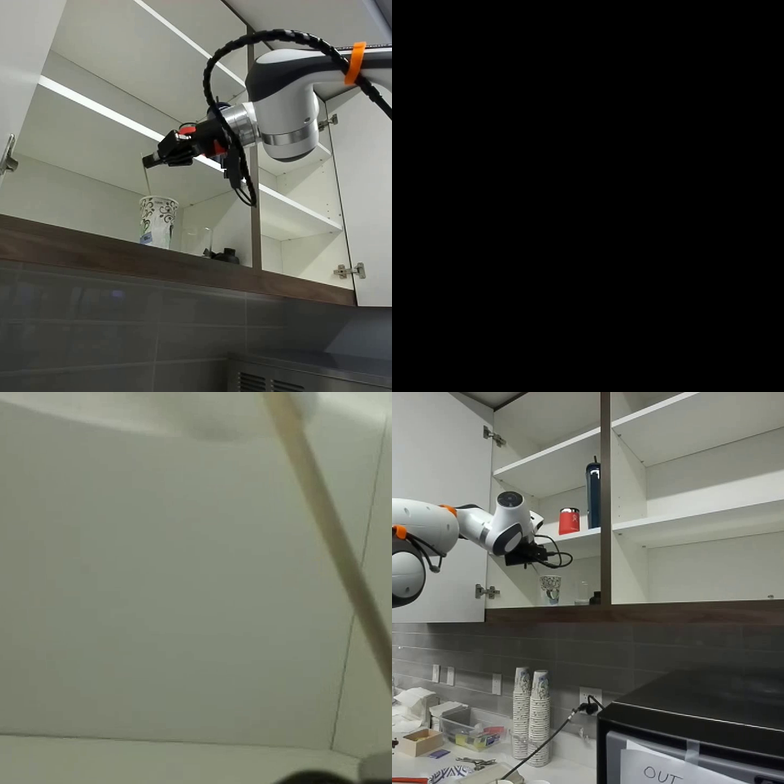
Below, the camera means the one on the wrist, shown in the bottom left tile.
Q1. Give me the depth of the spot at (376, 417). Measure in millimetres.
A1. roughly 526 mm

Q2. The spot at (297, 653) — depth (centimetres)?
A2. roughly 50.5 cm

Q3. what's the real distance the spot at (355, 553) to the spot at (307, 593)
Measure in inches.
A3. roughly 1.9 in

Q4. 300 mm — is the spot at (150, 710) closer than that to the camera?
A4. no

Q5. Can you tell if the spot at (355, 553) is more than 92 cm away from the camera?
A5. no

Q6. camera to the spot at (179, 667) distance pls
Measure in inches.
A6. roughly 18.2 in

